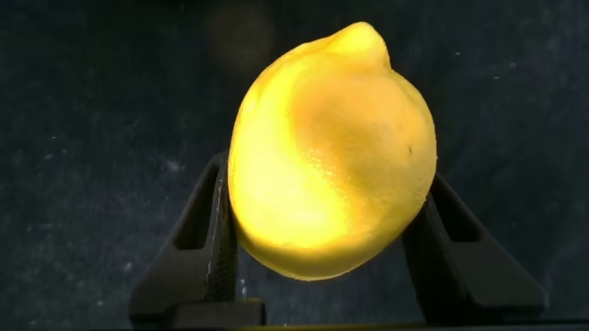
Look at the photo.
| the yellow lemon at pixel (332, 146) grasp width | 6.5 cm. |
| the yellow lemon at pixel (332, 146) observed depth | 7.3 cm. |
